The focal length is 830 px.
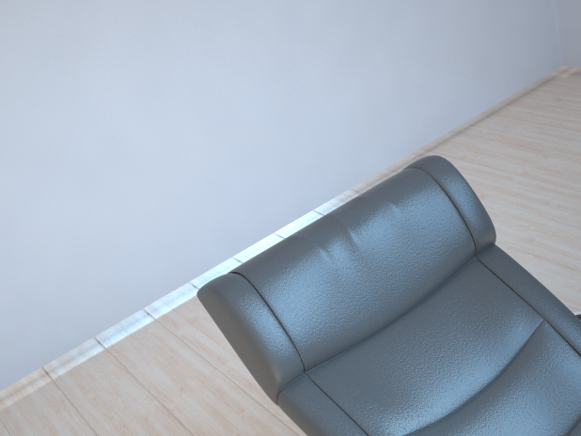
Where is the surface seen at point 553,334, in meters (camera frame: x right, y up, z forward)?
(0.63, -0.28, 1.97)

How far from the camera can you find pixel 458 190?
2122 mm

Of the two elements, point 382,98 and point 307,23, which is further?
point 382,98

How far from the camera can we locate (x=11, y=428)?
3.32 meters

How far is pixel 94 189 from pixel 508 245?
1749 mm

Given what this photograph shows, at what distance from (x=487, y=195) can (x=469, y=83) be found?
92 cm

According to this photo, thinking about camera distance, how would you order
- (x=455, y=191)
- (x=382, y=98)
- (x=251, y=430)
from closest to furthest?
(x=455, y=191), (x=251, y=430), (x=382, y=98)

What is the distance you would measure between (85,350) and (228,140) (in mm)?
1125

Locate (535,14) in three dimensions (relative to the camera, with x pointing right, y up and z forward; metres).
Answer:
(1.40, 1.16, 4.71)

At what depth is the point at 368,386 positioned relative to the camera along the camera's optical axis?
6.21 ft

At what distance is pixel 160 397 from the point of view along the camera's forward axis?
323 cm

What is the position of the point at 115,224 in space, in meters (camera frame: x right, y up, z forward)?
(-0.75, -0.03, 3.60)

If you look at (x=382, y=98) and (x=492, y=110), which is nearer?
(x=382, y=98)

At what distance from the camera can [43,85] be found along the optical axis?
328 cm

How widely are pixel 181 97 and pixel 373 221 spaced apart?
1795 millimetres

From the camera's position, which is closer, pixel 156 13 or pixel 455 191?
pixel 455 191

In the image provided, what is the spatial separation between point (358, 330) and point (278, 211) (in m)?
2.12

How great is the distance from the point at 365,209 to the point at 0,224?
1.83 m

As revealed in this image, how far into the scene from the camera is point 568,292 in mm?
3094

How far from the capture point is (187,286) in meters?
3.87

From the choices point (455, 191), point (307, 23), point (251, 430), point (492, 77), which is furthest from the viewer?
point (492, 77)

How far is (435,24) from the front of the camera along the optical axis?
14.2 ft

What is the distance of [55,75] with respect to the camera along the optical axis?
3.30 meters
